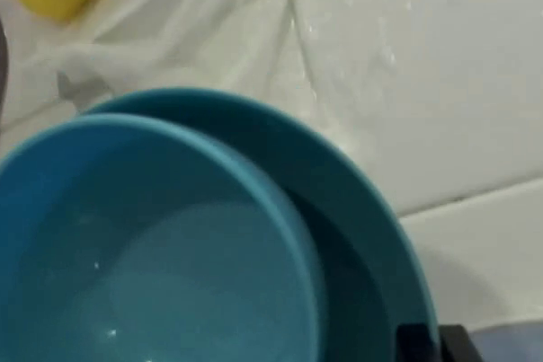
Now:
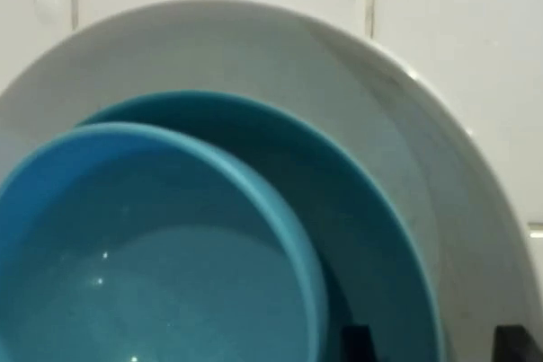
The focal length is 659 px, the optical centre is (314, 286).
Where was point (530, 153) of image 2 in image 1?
out of view
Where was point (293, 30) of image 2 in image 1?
out of view
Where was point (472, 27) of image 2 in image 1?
out of view
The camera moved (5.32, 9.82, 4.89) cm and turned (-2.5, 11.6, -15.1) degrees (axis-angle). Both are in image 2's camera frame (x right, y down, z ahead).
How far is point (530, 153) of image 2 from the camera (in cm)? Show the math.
Match in image 1: out of view, so can't triangulate
Estimated depth ≈ 19.5 cm
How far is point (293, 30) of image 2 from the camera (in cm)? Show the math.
Match in image 1: out of view, so can't triangulate
Estimated depth ≈ 18.5 cm
